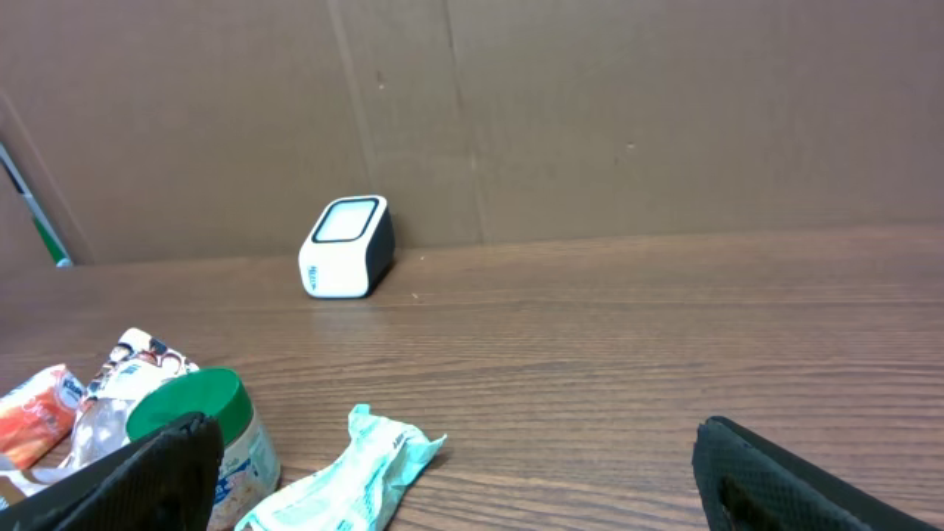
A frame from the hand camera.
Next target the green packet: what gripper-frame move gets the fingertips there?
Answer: left: 7.2 cm; down: 16.8 cm; forward: 12.2 cm
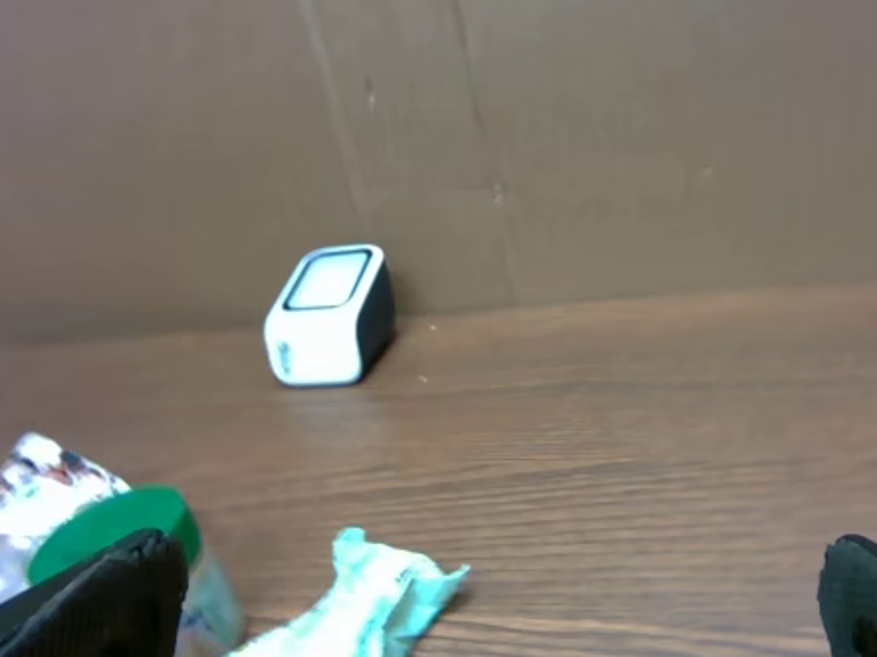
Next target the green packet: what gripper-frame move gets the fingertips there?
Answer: left: 7.5 cm; down: 17.0 cm; forward: 12.2 cm
